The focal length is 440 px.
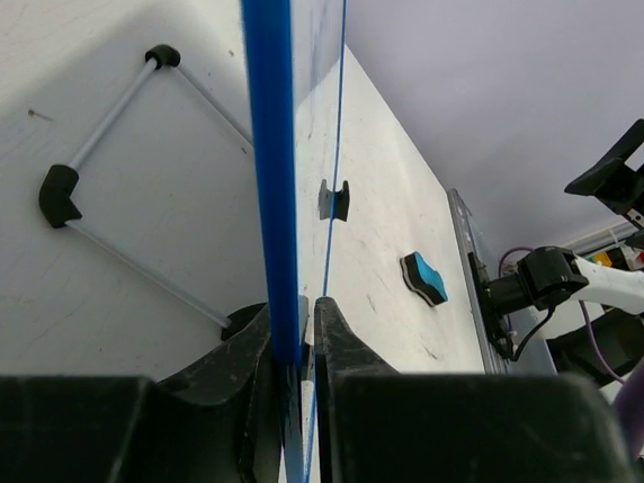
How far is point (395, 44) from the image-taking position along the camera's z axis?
76.5cm

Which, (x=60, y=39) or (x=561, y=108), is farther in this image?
(x=561, y=108)

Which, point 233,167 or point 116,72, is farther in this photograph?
point 233,167

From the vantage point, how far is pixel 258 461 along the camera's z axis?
0.084m

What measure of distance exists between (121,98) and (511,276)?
2.172ft

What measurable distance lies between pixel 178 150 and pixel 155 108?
26mm

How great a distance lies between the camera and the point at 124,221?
0.195 m

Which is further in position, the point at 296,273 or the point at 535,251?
the point at 535,251

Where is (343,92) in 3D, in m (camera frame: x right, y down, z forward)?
(0.028, -0.193, 0.580)

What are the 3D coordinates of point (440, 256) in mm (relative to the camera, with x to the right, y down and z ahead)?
(170, 21, 635)

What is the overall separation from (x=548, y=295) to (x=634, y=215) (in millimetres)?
187

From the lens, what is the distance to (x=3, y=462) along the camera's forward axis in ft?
0.101

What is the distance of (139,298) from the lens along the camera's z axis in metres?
0.184

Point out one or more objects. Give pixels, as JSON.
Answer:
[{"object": "wire stand", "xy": [60, 197]}]

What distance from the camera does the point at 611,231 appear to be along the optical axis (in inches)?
37.83

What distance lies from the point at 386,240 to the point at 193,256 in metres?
0.284

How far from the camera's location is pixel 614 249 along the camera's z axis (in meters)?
0.916

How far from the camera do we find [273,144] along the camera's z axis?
0.063 metres
